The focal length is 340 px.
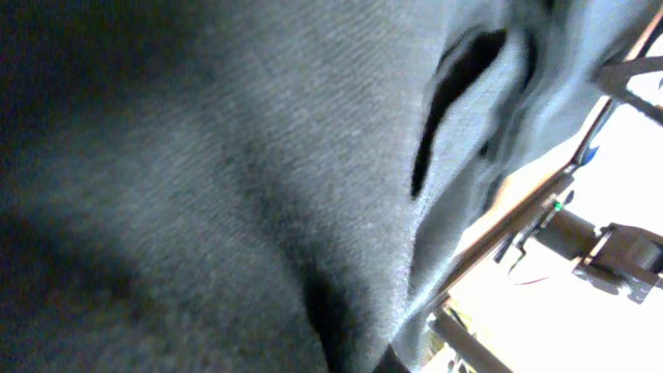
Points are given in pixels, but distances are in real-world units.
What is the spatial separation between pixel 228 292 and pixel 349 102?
0.140 ft

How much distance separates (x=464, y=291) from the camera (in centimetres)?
40.6

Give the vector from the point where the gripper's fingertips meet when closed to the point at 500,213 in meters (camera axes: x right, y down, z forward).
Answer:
(0.202, -0.002, 0.306)

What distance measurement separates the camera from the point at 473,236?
0.378 meters

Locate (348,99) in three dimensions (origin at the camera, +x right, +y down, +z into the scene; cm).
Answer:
(0.3, -1.7, 6.5)

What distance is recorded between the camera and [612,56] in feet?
0.727

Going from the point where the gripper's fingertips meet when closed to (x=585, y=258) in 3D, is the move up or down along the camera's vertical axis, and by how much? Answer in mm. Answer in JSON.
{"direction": "down", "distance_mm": 55}

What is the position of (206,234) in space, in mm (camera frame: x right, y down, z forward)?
(-23, 8, 60)

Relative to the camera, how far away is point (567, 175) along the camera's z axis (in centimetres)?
52.8

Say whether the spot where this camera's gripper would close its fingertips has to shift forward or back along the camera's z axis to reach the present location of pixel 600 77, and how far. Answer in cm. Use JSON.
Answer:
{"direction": "forward", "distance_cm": 12.9}

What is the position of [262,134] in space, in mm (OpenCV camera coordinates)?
(-12, -9, 59)

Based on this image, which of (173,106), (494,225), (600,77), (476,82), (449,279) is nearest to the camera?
(173,106)

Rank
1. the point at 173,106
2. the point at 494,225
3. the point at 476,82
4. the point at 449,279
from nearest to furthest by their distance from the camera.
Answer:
the point at 173,106 < the point at 476,82 < the point at 449,279 < the point at 494,225

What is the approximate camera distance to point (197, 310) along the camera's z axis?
57mm

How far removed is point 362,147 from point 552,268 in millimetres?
513

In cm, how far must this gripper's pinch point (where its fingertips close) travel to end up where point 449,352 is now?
32.9

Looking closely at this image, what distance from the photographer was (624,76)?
0.707 ft

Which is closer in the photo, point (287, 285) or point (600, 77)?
point (287, 285)

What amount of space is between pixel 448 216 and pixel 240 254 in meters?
0.153

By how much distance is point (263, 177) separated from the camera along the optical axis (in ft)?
0.202

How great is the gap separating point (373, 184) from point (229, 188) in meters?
0.029

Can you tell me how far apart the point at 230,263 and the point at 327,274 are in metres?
0.020

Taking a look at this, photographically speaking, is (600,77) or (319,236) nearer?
(319,236)

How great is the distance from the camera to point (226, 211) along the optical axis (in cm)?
6.1

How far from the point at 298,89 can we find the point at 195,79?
17 mm

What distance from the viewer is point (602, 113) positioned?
478mm
